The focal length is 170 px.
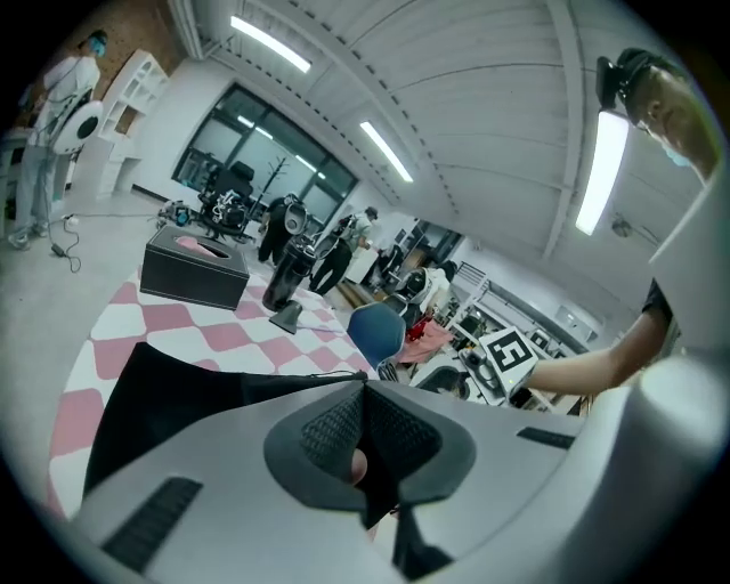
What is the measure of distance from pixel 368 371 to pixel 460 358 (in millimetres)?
282

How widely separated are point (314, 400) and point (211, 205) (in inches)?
100.48

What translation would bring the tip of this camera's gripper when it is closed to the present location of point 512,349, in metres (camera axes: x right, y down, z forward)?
(0.206, 0.026, 0.086)

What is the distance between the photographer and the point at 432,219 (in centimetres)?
382.1

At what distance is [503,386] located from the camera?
175mm

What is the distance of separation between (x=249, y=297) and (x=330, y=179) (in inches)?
161.97

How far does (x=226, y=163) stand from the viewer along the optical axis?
7.328ft

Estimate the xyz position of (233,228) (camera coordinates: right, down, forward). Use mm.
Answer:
(-1687, -853, 1855)

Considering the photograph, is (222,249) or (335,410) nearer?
(335,410)

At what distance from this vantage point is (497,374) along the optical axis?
0.189 m

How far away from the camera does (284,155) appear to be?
274.4 centimetres

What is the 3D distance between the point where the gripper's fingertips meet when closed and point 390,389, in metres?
0.019

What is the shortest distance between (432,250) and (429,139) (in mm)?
3558

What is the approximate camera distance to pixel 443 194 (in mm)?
2741

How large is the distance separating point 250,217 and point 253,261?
107.9 cm

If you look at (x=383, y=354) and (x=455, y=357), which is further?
(x=383, y=354)

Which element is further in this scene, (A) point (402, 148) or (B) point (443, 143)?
(A) point (402, 148)

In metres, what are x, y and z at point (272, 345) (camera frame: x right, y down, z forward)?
(-0.192, 0.107, 0.332)

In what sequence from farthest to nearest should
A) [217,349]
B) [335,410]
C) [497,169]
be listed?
[497,169], [217,349], [335,410]

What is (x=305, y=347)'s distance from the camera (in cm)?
39.5

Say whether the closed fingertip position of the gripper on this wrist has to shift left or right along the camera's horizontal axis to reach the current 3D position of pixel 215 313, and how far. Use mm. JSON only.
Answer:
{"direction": "left", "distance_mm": 312}

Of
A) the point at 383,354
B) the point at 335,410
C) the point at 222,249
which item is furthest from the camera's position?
the point at 383,354

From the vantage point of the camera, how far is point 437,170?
2334 millimetres

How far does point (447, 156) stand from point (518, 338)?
2.797m

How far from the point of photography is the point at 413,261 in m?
5.043

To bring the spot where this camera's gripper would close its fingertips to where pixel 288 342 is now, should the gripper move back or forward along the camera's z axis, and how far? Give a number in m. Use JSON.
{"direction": "forward", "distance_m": 0.261}

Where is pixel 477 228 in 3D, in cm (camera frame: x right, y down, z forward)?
(231.3, -133.3, 301.3)
